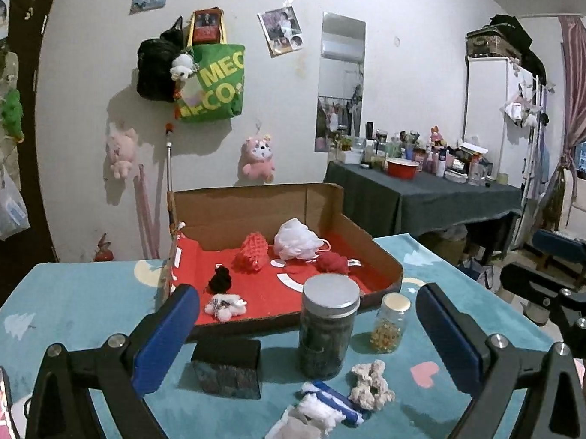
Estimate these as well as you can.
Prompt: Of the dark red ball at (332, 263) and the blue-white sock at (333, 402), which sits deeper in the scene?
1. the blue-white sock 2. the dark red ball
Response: 2. the dark red ball

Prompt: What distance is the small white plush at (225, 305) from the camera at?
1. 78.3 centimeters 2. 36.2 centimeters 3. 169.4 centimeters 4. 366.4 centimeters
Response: 2. 36.2 centimeters

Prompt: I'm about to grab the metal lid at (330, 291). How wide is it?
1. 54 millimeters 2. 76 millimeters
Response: 1. 54 millimeters

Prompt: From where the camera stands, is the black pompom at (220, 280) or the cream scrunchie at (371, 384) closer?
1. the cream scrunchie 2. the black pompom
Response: 1. the cream scrunchie

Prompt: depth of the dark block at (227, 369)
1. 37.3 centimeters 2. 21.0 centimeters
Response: 2. 21.0 centimeters

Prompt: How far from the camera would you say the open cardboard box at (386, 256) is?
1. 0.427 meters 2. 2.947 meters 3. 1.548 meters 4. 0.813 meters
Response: 1. 0.427 meters

